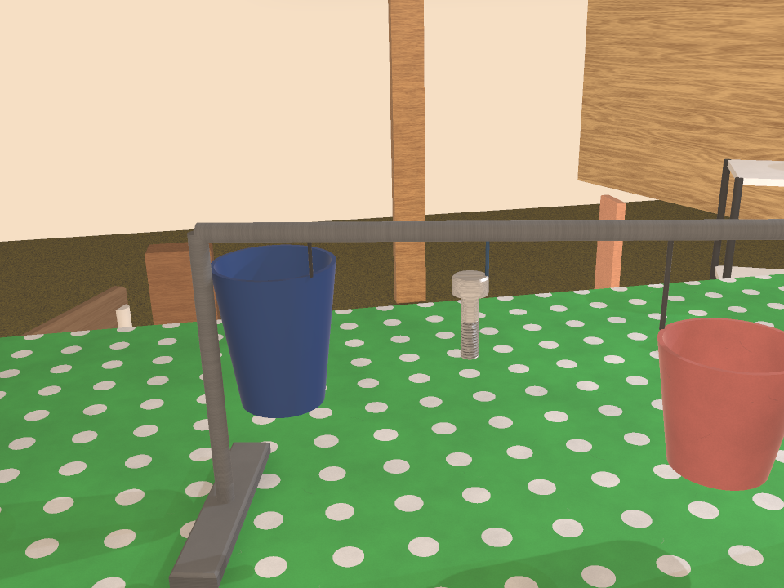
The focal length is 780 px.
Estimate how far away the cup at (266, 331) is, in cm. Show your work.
Real size ≈ 6.8 cm
Edge pixels: (224, 331), (329, 331)
Size in pixels = 329 - 224 = 105 px
Depth = focal length * real size / size in pixels = 780 * 6.8 / 105 = 50.5 cm
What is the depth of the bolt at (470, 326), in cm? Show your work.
Real size ≈ 5.7 cm
Edge pixels: (470, 270), (470, 358)
Size in pixels = 358 - 270 = 88 px
Depth = focal length * real size / size in pixels = 780 * 5.7 / 88 = 50.5 cm
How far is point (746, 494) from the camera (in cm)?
56.5
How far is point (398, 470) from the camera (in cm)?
60.4
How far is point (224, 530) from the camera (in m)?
0.519
